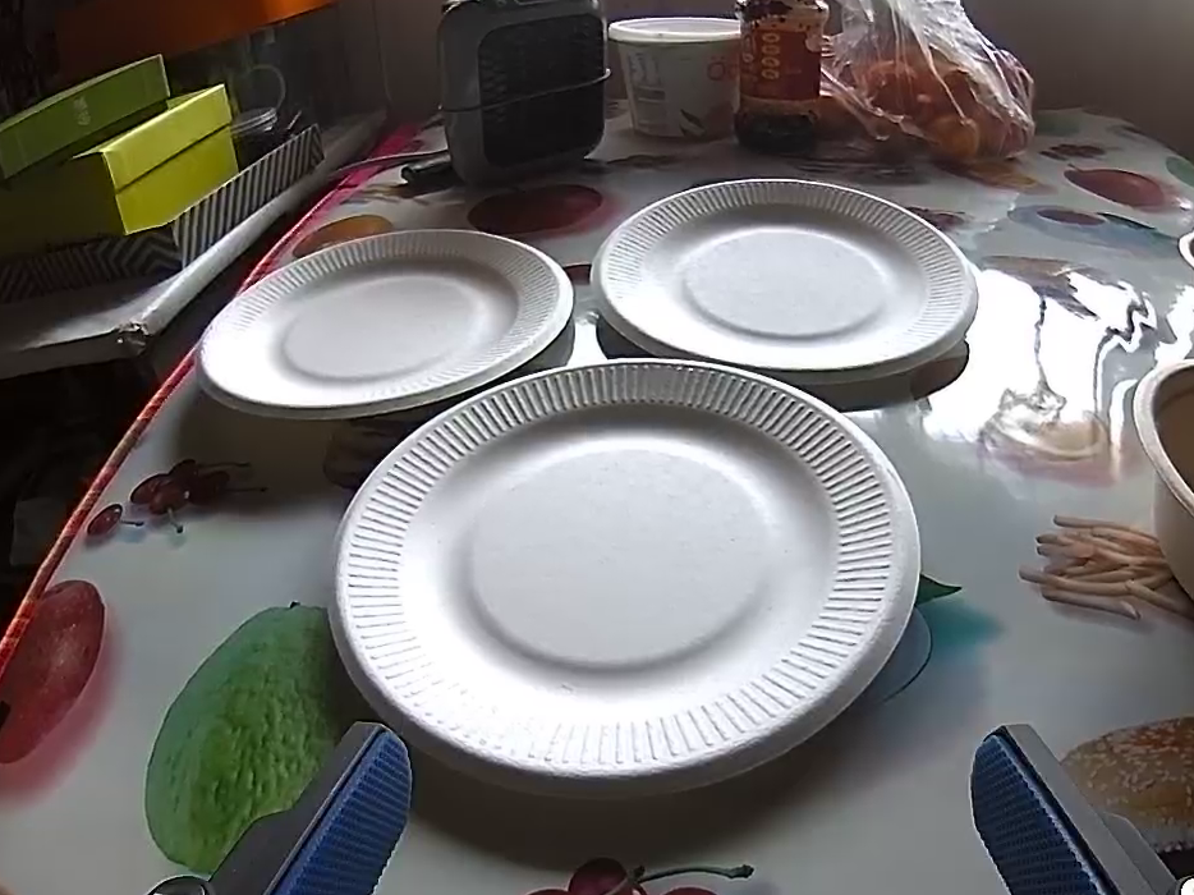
Suppose the image is cut down the middle and the two halves trade places. Would the jar then sit in the right-hand half? Format: JSON
Answer:
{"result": "no"}
If you stood in front of the camera looking at it, would the jar be on your right? Format: JSON
Answer:
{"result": "no"}
